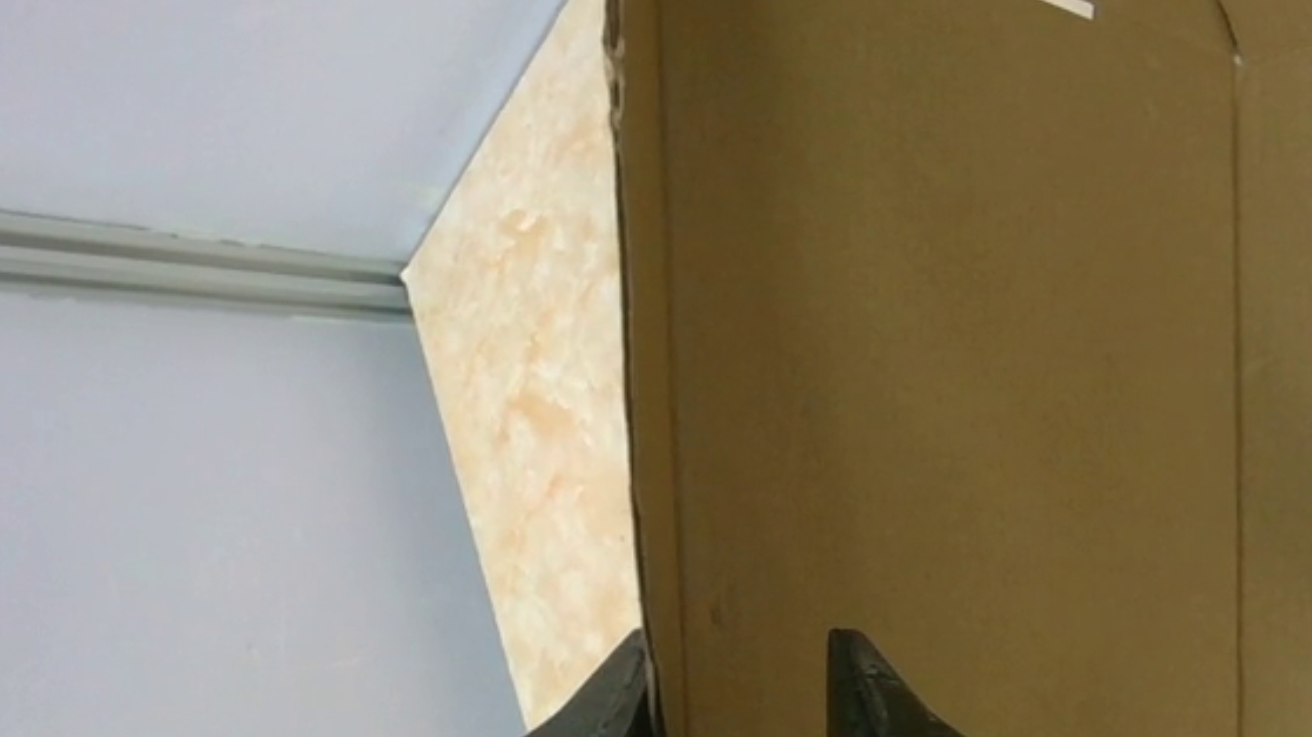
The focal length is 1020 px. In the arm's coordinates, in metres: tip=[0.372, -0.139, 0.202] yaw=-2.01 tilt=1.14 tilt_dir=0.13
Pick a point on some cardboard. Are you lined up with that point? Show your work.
Cardboard: pixel (1174, 310)
Where the gripper would land if it went straight down: (746, 655)
Error right in the image ≈ -0.006 m, after correcting for the viewing angle (in raw pixels, the point is right of the landing spot)
Error up in the image ≈ 0.072 m
Image right, in the arm's axes = (cos(yaw), sin(yaw)) = (cos(-2.01), sin(-2.01)) = (-0.425, -0.905)
Image up, in the arm's axes = (-sin(yaw), cos(yaw)) = (0.905, -0.425)
Move = error right × image right + error up × image up = -0.006 × (-0.425, -0.905) + 0.072 × (0.905, -0.425) = (0.068, -0.025) m
New position = tip + move = (0.372, -0.139) + (0.068, -0.025) = (0.440, -0.164) m
Distance to move = √(0.068² + (-0.025)²) = 0.072 m
Lined up (within 0.02 m)? 0.072 ≥ 0.02, so no
